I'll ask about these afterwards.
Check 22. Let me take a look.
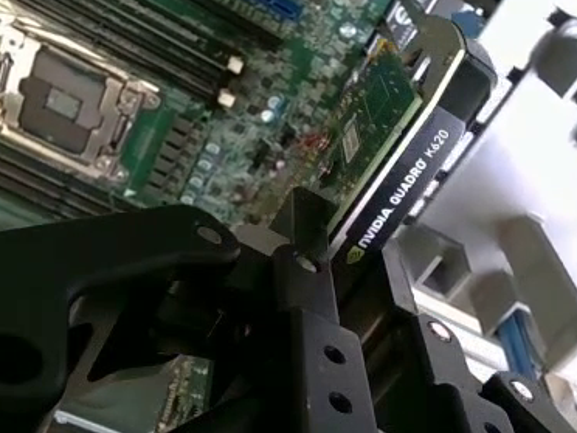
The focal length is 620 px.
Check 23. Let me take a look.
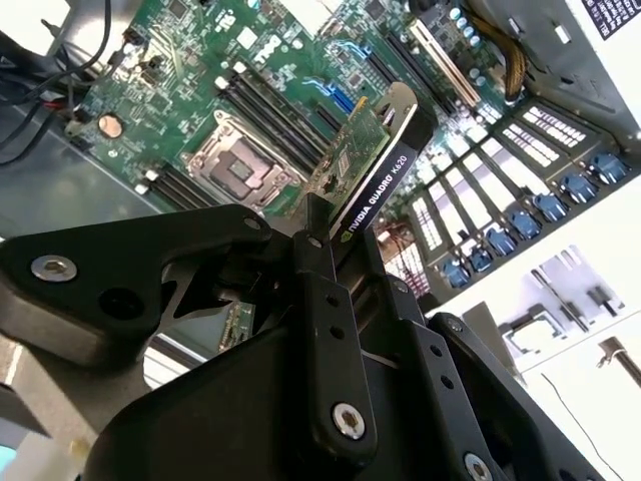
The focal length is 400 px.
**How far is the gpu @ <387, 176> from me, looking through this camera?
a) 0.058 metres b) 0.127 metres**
b

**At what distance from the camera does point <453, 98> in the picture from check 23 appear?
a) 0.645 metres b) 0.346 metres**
b

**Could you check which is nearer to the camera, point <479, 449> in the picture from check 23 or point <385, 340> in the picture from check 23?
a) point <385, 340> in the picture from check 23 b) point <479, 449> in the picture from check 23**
b

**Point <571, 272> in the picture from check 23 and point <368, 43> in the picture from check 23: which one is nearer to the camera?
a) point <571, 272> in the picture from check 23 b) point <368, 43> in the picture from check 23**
b

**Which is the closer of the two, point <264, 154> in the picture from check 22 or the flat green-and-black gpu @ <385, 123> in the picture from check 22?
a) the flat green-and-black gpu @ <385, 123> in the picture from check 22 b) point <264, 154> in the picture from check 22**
a

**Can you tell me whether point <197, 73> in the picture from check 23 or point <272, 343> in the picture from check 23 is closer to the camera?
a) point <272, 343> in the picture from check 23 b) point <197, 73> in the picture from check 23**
a

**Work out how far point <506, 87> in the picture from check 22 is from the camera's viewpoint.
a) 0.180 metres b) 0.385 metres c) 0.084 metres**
b

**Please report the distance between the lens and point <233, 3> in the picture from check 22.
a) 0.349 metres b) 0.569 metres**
a

